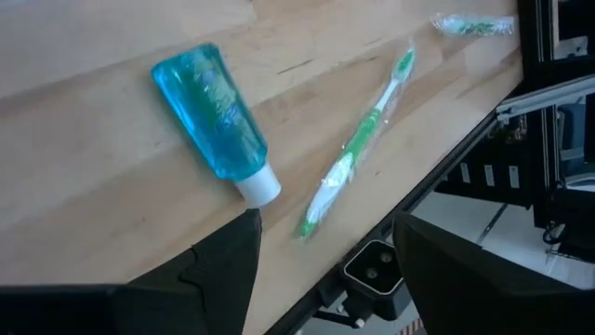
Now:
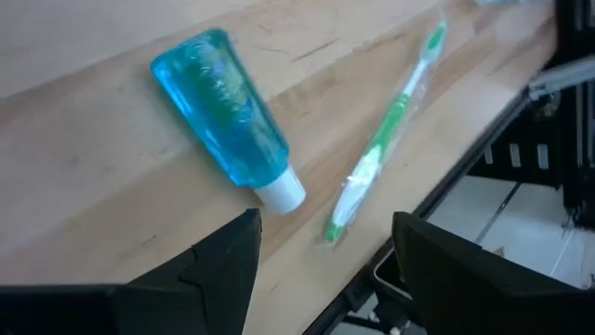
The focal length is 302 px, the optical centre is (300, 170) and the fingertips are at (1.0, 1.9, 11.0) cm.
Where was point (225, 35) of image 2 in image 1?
[217, 49]
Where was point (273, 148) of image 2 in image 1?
[254, 147]
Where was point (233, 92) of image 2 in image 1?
[220, 97]
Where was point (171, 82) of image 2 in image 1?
[168, 85]
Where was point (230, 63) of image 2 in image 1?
[219, 73]
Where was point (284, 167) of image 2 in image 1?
[262, 165]
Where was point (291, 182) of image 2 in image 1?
[268, 178]
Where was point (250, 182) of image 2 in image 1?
[232, 176]
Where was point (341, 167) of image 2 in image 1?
[316, 169]
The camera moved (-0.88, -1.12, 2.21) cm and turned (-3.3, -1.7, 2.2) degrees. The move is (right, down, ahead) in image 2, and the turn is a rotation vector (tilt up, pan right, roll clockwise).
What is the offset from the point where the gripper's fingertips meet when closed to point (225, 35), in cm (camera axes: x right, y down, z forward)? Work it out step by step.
Match in image 1: (217, 49)
Lens distortion: small
Corrected for the turn = (217, 49) rotated by (3.3, 1.7, -2.2) degrees = (220, 33)
Disparity in x = 220 - 225 = -5 px, too small to triangulate
Estimated depth ≈ 13.0 cm
Right of the camera = (x - centre x) * depth / focal length = (225 - 300) * 13.0 / 302 = -3.2 cm
Down from the camera = (y - centre y) * depth / focal length = (35 - 170) * 13.0 / 302 = -5.8 cm
From the fingertips = (right, down, depth) - fingertips = (-3.2, -5.8, 13.0) - (1.0, 1.9, 11.0) = (-4.2, -7.7, 2.0) cm
Between the fingers? no
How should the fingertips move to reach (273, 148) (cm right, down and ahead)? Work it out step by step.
Match in image 1: (254, 147)
Lens distortion: small
Corrected for the turn = (254, 147) rotated by (3.3, 1.7, -2.2) degrees = (262, 131)
Disparity in y = 131 - 148 = -17 px
Pixels from centre = 131 - 170 = -39 px
Depth = (focal length * move down - pixels from centre * move ahead) / disparity = (302 * (-1.12) - (-39) * 2.21) / (-17) = (-338.24 - (-86.19)) / (-17) = -252.05 / (-17) = 14.8 cm
Right of the camera = (x - centre x) * depth / focal length = (273 - 300) * 14.8 / 302 = -1.3 cm
Down from the camera = (y - centre y) * depth / focal length = (148 - 170) * 14.8 / 302 = -1.1 cm
From the fingertips = (right, down, depth) - fingertips = (-1.3, -1.1, 14.8) - (1.0, 1.9, 11.0) = (-2.3, -3.0, 3.8) cm
Between the fingers? no
